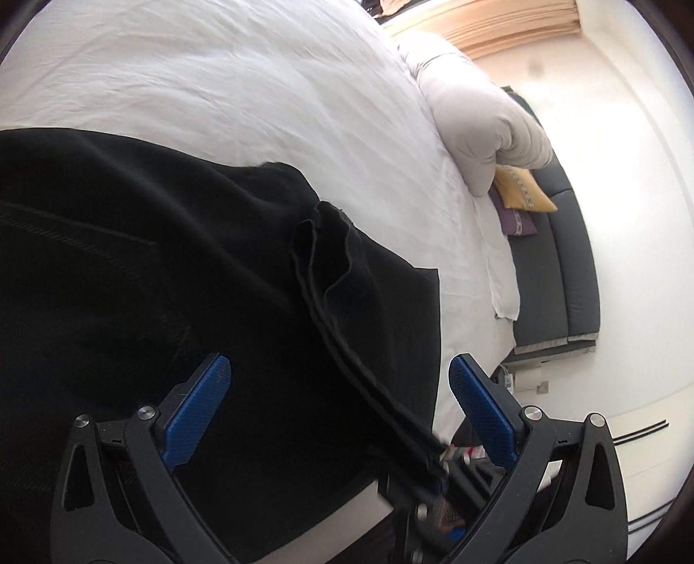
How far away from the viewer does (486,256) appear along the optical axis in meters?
1.074

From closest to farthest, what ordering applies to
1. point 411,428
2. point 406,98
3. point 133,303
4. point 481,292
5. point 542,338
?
point 133,303 → point 411,428 → point 406,98 → point 481,292 → point 542,338

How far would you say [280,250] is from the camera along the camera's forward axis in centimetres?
18.2

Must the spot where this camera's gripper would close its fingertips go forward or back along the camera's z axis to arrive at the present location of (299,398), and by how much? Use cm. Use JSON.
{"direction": "forward", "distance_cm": 4.0}

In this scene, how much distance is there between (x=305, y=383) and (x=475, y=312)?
0.646m

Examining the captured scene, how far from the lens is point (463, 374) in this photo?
94 mm

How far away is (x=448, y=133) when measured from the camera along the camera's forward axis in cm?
89.8

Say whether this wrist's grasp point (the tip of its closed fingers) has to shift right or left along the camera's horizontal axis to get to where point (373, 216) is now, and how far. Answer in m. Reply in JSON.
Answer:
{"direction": "right", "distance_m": 0.039}

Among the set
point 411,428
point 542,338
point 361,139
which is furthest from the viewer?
point 542,338

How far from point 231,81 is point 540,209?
169.3cm

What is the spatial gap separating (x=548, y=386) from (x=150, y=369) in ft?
6.486

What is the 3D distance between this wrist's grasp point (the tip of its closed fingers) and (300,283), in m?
0.068

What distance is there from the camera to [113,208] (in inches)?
3.65

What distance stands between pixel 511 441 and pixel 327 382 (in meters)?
0.145

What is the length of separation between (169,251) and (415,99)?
983mm

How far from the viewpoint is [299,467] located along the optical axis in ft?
0.514

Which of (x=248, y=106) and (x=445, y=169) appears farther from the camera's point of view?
(x=445, y=169)

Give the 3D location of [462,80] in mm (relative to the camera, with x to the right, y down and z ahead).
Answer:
(511, -847, 818)

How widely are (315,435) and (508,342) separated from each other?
141.5 centimetres

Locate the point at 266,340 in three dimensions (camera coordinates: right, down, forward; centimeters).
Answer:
(-4.7, 3.7, 16.2)

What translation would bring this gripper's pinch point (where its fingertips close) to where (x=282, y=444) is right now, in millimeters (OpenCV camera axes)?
(-39, 74, 23)

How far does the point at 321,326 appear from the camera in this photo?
0.581ft

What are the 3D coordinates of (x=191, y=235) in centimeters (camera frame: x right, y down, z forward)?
(-8.0, -2.4, 12.6)

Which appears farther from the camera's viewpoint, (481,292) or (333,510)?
(481,292)

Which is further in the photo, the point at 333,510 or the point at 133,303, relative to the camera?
the point at 333,510

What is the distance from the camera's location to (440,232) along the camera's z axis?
0.542 m

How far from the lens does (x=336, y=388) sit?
0.188 m
